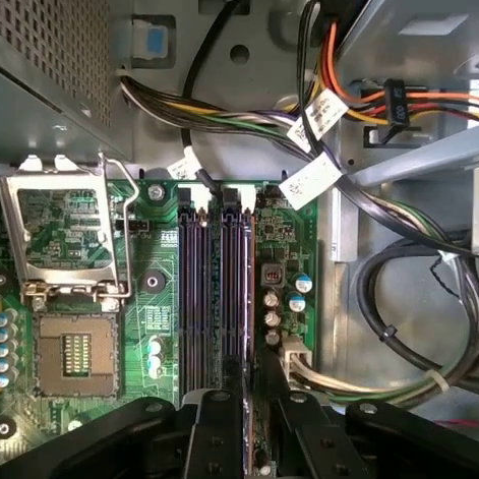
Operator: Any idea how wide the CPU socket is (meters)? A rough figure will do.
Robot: 0.04 m
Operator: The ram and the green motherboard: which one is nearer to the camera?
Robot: the ram
